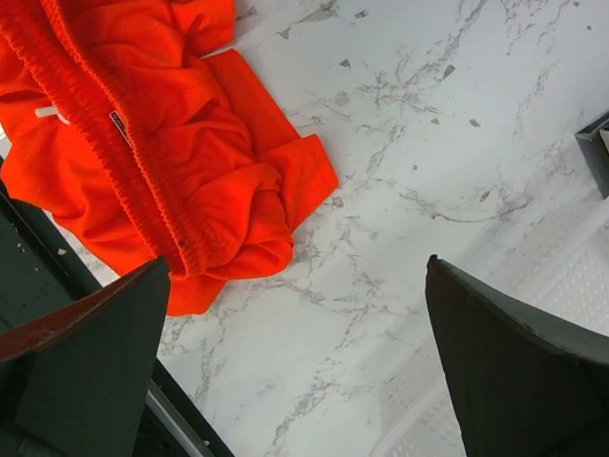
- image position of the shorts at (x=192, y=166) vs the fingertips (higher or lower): higher
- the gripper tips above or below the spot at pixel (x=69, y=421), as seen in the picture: above
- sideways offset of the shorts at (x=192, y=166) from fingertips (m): left 0.088
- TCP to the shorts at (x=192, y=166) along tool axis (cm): 18.8
